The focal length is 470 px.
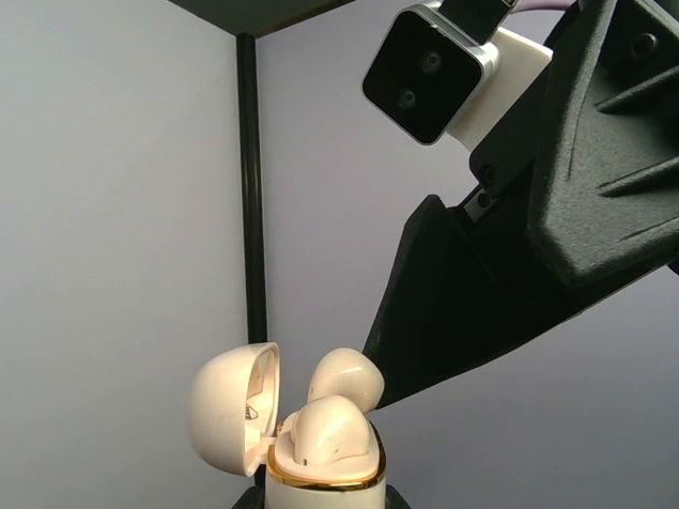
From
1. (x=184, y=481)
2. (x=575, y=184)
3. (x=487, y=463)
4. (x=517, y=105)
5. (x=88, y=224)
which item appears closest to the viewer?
(x=575, y=184)

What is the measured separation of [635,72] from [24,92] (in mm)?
681

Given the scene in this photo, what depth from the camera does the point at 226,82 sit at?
0.892 metres

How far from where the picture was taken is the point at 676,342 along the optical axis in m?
0.581

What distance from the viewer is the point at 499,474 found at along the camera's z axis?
2.261 feet

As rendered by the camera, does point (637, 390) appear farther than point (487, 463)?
No

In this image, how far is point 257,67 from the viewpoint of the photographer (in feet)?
3.055

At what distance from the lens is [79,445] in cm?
62.5

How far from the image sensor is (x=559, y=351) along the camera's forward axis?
650mm

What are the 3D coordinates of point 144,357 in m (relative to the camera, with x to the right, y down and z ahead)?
(-0.306, 0.162, 0.717)

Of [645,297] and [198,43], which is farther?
[198,43]

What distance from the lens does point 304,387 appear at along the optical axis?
883 millimetres

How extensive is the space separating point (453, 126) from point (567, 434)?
59.9 cm

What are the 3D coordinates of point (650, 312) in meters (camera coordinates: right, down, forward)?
(0.391, 0.073, 0.594)

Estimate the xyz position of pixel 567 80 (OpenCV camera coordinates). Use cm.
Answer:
(5.6, -4.3, 11.7)

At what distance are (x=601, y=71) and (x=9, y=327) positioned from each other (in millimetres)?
658

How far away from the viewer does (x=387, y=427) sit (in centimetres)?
78.7

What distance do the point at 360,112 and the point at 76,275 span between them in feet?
1.703

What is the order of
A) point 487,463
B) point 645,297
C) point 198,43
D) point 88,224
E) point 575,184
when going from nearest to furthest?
point 575,184
point 645,297
point 88,224
point 487,463
point 198,43

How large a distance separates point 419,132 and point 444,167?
55.5 cm

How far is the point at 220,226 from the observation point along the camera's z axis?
2.847ft

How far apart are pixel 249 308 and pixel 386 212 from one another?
33.9cm

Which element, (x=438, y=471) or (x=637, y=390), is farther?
(x=438, y=471)
